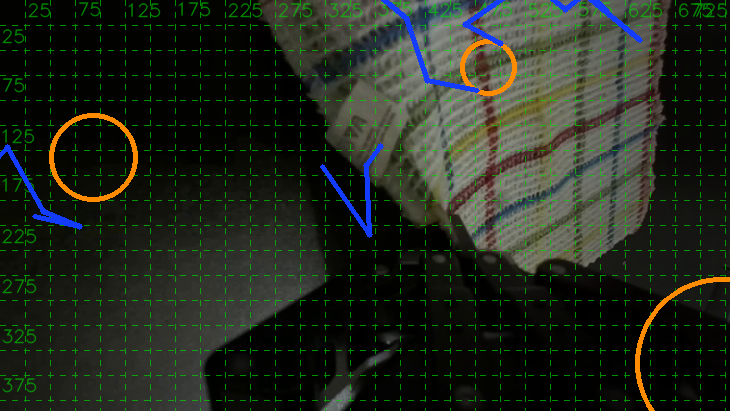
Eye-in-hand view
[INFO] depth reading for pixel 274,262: 16.5 centimetres.
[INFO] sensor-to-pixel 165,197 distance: 13.6 centimetres.
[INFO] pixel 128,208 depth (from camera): 13.1 centimetres.
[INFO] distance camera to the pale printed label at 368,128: 14.7 centimetres.
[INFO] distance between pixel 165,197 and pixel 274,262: 4.8 centimetres.
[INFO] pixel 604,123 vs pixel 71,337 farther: Pixel 604,123.
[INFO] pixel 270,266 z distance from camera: 16.4 centimetres.
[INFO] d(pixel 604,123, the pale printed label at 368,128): 17.5 centimetres.
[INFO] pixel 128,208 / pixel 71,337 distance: 4.5 centimetres.
